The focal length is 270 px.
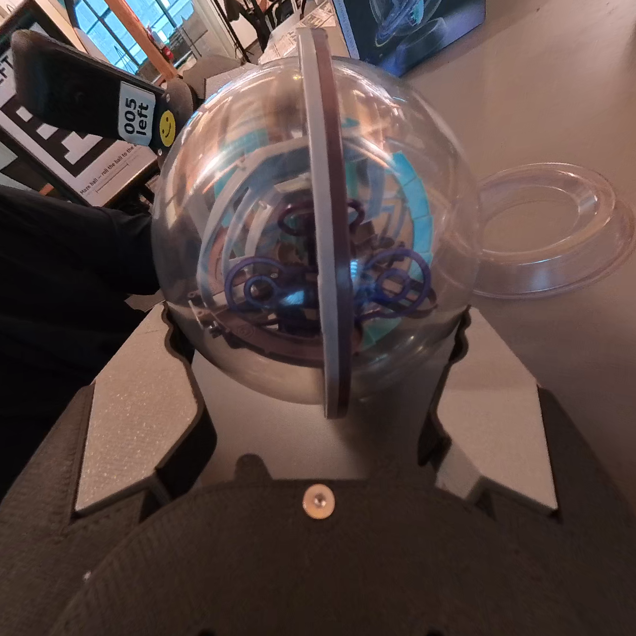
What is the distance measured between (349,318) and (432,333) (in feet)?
0.14

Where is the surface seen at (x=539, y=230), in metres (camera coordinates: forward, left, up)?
(0.180, -0.149, 0.059)

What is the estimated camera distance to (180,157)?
98 millimetres

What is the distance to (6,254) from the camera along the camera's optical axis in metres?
0.30

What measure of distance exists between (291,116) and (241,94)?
2.4cm

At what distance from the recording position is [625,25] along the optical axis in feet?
0.78

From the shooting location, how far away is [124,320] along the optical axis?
0.40 metres

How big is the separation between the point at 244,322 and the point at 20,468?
36.7 centimetres

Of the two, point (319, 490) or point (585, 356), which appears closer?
point (319, 490)

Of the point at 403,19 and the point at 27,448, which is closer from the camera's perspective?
the point at 27,448

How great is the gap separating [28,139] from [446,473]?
3.002ft

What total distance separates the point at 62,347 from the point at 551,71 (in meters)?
0.59

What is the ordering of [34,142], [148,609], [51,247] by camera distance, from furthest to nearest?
[34,142], [51,247], [148,609]

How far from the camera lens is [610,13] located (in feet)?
0.83

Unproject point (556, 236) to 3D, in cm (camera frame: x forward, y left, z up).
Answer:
(17.2, -15.4, 5.3)

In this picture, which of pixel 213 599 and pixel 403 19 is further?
pixel 403 19

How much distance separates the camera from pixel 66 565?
4.5 cm

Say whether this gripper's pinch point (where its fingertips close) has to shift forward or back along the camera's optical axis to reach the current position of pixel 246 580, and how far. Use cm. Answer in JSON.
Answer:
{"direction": "back", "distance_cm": 11.2}

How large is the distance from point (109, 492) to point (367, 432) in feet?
0.46

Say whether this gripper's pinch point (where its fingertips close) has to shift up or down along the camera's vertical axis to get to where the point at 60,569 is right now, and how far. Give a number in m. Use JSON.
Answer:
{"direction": "down", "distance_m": 0.056}

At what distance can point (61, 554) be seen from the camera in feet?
0.15

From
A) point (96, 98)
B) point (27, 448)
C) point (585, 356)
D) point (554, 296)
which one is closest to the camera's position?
point (585, 356)

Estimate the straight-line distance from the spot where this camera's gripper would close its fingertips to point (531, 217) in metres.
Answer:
0.16

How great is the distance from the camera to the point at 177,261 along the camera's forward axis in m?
0.10

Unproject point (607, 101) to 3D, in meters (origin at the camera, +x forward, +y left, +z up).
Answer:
(0.206, -0.224, 0.168)

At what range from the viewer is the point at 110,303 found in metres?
0.38

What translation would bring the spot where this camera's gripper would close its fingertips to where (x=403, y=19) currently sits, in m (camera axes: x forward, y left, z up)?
(0.193, -0.111, 0.373)
